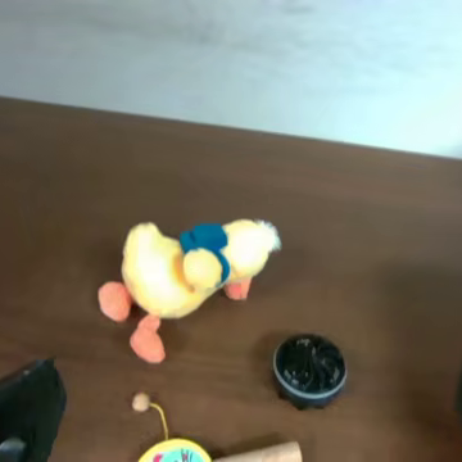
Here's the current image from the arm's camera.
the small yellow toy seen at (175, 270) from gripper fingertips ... 0.217 m
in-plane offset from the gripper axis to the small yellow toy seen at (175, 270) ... 0.064 m left, 0.086 m down
